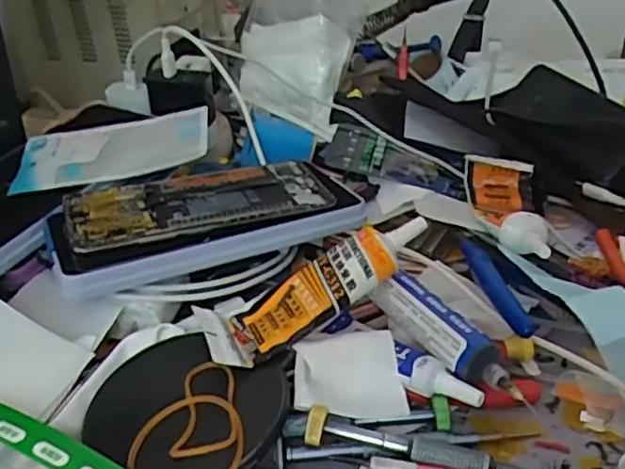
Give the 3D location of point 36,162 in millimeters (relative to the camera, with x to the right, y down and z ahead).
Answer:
(-201, -52, 478)

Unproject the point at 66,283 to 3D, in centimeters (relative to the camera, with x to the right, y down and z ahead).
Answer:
(-13.2, 2.6, 35.2)

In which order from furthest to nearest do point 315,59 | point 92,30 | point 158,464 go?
point 92,30 > point 315,59 > point 158,464

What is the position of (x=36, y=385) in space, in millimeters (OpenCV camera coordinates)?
(-140, 76, 332)

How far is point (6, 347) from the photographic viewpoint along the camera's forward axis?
34.1cm

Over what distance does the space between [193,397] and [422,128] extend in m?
0.310

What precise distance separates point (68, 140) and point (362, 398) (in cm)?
30.6

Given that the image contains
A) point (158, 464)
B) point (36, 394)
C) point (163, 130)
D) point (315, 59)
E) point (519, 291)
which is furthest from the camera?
point (315, 59)

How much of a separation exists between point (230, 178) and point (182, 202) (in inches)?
1.81

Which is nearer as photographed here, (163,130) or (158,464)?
(158,464)

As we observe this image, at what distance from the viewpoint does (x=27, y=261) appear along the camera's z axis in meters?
0.408

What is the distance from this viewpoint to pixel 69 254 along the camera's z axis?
36.9cm

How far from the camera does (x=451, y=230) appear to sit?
0.438m

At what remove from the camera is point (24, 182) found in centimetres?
45.5

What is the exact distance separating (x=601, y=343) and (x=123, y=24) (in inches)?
19.71

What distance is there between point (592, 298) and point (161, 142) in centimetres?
30.4

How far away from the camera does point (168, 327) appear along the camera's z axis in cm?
36.4

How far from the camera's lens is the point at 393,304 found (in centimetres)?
35.6

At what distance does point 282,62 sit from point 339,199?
0.719 feet

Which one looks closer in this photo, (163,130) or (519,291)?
(519,291)

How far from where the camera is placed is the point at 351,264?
345 millimetres

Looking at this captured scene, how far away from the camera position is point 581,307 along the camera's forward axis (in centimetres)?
34.2

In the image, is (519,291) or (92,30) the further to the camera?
(92,30)
